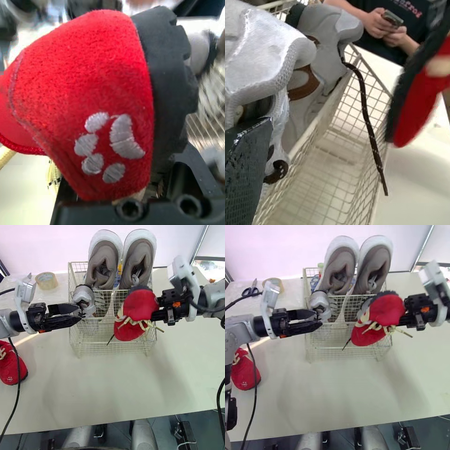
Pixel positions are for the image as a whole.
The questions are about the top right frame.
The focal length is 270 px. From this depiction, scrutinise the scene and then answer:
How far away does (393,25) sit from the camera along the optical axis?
0.995m

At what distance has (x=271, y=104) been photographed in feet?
0.401

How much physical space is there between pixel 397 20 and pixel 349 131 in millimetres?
670

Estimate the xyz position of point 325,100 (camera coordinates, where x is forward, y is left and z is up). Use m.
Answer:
(0.247, 0.011, 0.011)

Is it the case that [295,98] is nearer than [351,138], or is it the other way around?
[295,98]

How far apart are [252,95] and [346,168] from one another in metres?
0.286

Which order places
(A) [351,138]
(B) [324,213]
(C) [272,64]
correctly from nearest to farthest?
(C) [272,64], (B) [324,213], (A) [351,138]

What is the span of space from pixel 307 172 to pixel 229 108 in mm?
255

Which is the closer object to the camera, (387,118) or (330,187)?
(387,118)

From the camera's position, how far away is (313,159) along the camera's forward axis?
357 millimetres

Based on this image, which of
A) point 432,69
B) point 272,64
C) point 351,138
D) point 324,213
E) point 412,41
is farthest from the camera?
point 412,41

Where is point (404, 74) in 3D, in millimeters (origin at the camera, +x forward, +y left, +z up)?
(184, -47, 27)

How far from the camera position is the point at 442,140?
1.710 ft

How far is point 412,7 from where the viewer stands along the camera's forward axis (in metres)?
1.122

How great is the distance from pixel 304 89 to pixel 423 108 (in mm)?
104

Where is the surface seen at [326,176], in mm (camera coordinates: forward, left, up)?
(343, 14, -82)

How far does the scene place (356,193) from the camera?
33.3 cm

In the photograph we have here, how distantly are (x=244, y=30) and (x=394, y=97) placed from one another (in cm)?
12.4

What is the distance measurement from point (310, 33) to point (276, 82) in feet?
0.490

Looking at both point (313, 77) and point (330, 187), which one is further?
point (330, 187)

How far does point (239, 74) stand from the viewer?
9.2 centimetres

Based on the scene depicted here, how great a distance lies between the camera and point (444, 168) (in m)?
0.448

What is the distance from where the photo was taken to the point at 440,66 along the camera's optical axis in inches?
6.98
